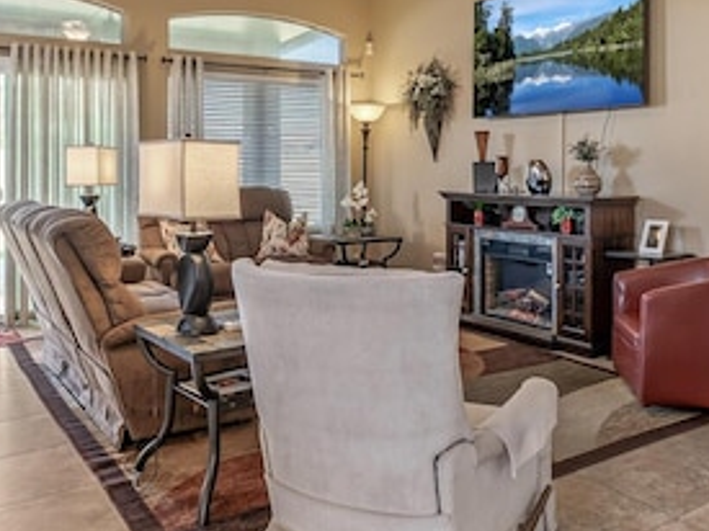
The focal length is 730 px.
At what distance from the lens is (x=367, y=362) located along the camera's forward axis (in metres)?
1.90

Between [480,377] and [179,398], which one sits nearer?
[179,398]

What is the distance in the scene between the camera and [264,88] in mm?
7132

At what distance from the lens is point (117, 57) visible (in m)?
6.18

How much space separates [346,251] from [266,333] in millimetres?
5157

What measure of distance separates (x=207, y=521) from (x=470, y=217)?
3.72 m

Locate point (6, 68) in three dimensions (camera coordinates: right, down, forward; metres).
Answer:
(-2.74, -1.59, 5.85)

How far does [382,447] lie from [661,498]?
148cm

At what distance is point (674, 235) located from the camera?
4668 millimetres

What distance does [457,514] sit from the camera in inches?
79.4

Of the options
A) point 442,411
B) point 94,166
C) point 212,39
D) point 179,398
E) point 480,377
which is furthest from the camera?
point 212,39

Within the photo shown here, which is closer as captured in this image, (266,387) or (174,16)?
(266,387)

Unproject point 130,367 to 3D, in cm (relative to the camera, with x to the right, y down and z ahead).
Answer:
(-99, 43, 343)

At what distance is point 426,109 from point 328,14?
5.35 ft

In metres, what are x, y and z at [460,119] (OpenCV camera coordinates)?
(0.98, -1.34, 6.41)

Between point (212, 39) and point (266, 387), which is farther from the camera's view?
point (212, 39)

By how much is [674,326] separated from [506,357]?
1.43 metres

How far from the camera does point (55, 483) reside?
3.21 meters

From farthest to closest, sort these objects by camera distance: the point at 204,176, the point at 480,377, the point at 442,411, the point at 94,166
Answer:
the point at 94,166 > the point at 480,377 > the point at 204,176 > the point at 442,411

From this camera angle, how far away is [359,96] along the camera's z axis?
298 inches

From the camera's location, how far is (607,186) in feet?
16.8

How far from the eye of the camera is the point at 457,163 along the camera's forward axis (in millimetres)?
6512

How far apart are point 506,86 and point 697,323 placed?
2795 mm
